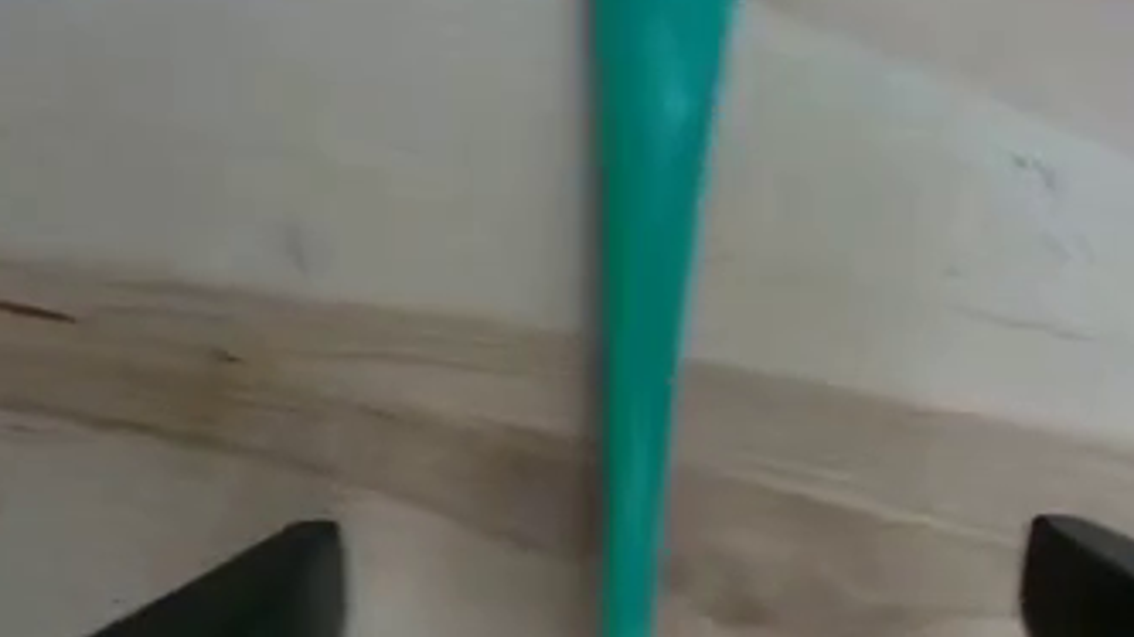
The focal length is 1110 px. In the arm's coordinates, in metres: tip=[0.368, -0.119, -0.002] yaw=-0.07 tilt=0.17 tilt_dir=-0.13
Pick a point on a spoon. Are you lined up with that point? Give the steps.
Spoon: at (638, 298)
Where the gripper would land: (699, 548)
Error right in the picture ≈ -0.007 m
Error up in the picture ≈ 0.028 m
Picture right, in the arm's axes = (cos(yaw), sin(yaw)) = (cos(-0.07), sin(-0.07)) = (0.998, -0.070)
Picture up, in the arm's axes = (-sin(yaw), cos(yaw)) = (0.070, 0.998)
Move = error right · picture right + error up · picture up = -0.007 · (0.998, -0.070) + 0.028 · (0.070, 0.998) = (-0.005, 0.028) m
New position = tip + move = (0.368, -0.119) + (-0.005, 0.028) = (0.363, -0.091) m
Length of the move = √((-0.005)² + 0.028²) = 0.028 m
Lined up (within 0.02 m)? 0.028 ≥ 0.02, so no
